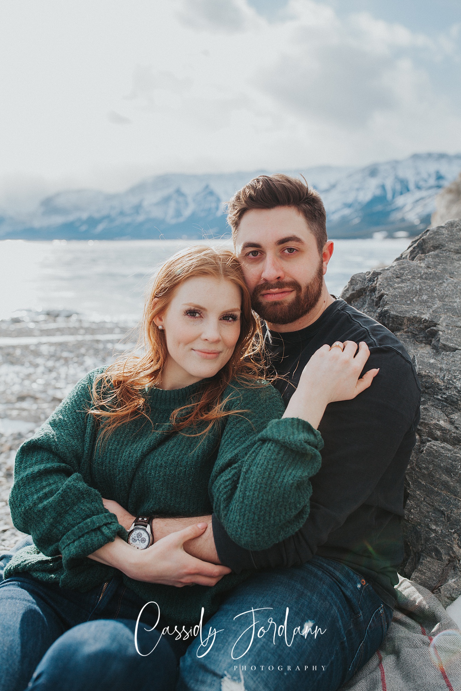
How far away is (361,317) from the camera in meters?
2.92

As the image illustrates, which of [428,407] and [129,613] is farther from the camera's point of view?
[428,407]

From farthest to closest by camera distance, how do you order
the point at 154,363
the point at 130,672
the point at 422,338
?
the point at 422,338 > the point at 154,363 > the point at 130,672

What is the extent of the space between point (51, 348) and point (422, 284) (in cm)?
1126

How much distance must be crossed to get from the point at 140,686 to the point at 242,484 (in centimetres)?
87

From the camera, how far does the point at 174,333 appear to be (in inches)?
109

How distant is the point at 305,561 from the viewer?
231 cm

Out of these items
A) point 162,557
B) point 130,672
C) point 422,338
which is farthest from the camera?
point 422,338

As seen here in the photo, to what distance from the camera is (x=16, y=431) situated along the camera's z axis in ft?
22.4

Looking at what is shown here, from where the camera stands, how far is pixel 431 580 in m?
3.02

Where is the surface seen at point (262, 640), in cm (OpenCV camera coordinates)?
(15, 136, 203)

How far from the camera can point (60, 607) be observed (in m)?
2.35

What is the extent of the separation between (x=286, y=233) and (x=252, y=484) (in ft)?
5.86

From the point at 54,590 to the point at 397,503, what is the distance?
199cm

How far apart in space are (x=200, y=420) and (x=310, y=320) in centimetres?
109

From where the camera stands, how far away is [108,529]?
7.48ft

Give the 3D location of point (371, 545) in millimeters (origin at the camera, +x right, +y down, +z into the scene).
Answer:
(794, 1124, 2480)

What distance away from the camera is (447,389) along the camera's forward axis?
10.3 ft

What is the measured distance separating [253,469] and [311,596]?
30.2 inches

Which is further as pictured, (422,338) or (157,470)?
(422,338)

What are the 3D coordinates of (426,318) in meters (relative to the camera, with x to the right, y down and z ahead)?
(1.59, -0.22, 3.58)

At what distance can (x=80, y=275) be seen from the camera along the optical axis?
36.4 meters

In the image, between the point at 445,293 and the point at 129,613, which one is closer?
the point at 129,613
